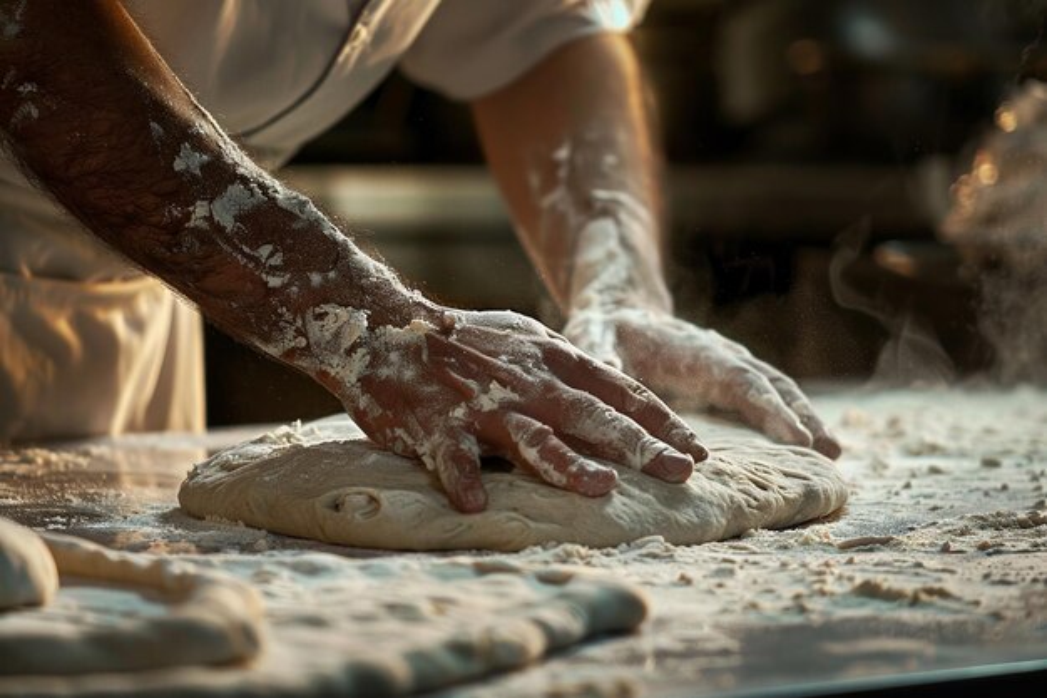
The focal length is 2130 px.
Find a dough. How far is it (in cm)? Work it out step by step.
Pixel: (520, 502)
Edge pixels: (179, 492), (842, 497)
Size in pixels = √((842 − 179)² + (497 − 492)²) = 663 px
Real size ≈ 32.0 cm
Distance from the camera = focal length × real size ÷ size in pixels = 2130 × 32.0 ÷ 663 = 102.8 cm
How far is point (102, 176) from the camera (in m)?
1.022
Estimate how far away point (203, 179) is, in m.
1.019
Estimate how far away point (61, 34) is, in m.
1.002
